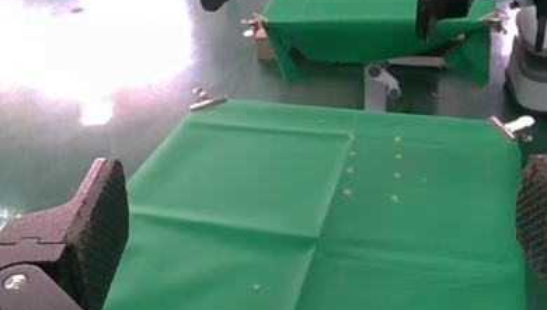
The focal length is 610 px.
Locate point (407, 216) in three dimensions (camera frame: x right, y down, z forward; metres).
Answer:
(0.192, 0.088, 0.874)

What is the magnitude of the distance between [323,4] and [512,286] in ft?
3.364

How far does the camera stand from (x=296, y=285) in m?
0.764

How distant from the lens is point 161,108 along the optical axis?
220.1 cm

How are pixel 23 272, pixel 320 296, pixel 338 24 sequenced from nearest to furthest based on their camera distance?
pixel 23 272 → pixel 320 296 → pixel 338 24

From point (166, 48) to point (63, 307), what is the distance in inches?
102.90

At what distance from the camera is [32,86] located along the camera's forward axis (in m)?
2.355

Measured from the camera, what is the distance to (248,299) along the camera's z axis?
0.744 metres

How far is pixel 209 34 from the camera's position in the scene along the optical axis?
274.3cm

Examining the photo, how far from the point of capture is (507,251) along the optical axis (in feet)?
2.643

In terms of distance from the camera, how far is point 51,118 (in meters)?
2.160

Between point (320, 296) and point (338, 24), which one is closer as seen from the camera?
point (320, 296)

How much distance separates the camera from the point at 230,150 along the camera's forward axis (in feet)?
3.347

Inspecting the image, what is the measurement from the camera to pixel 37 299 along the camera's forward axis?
0.343ft

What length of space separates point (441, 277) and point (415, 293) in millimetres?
47

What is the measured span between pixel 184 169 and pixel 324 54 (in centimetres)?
71.4

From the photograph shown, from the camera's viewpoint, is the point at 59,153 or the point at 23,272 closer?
the point at 23,272

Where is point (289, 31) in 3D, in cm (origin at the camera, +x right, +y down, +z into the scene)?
(4.1, -31.2, 153.6)

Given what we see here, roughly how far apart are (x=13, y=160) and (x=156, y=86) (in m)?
0.619

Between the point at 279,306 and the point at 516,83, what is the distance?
5.005 feet

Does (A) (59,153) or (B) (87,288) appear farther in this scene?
(A) (59,153)

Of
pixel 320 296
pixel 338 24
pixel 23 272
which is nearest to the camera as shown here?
pixel 23 272

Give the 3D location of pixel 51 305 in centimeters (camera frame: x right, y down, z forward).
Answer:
(-3.7, 2.5, 10.3)
